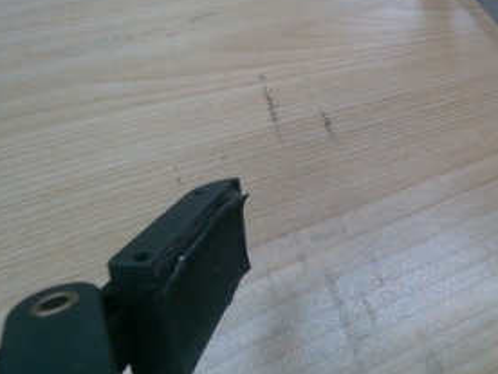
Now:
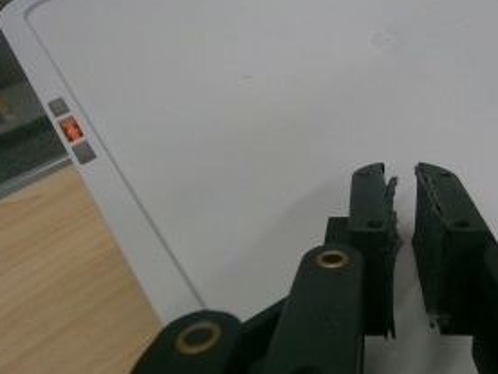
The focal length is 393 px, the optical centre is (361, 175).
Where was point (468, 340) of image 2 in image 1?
on the gripper
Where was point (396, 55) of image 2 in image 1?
out of view
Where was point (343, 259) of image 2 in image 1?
on the gripper
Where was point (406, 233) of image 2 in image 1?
moved
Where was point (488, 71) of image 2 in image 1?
out of view
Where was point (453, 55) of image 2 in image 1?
out of view
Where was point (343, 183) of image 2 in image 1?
moved
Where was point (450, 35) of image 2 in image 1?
out of view
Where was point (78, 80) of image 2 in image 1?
out of view
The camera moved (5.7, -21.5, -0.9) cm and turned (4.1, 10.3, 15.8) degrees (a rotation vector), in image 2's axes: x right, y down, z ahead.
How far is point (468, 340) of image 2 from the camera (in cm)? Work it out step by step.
Match in image 1: it moves with the camera, so can't triangulate
Estimated depth ≈ 8.3 cm
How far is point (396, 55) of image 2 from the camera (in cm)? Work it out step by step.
Match in image 1: out of view, so can't triangulate
Estimated depth ≈ 15.7 cm
